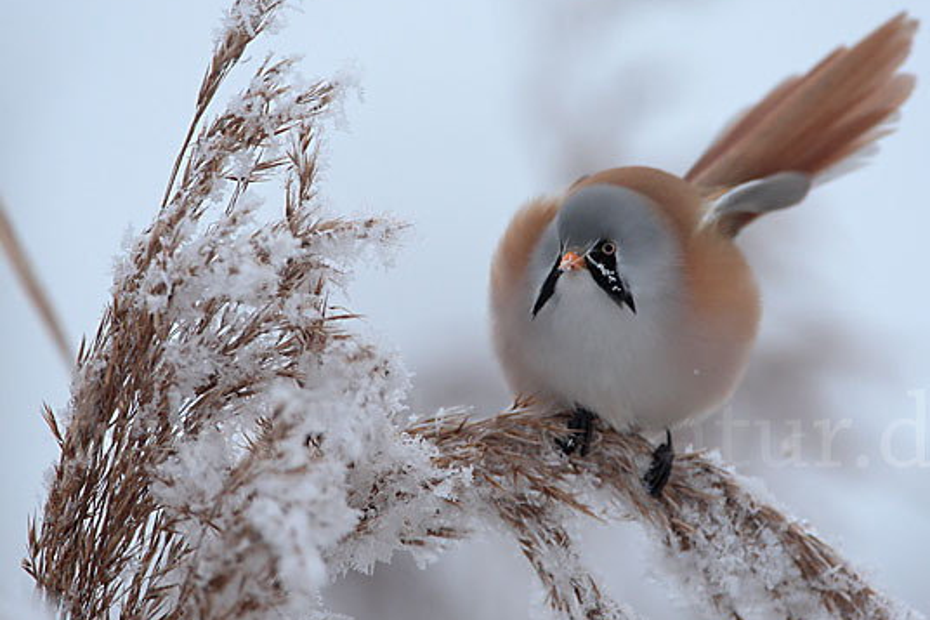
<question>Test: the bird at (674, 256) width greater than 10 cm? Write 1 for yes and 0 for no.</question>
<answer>0</answer>
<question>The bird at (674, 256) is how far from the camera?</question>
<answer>33.1 cm</answer>
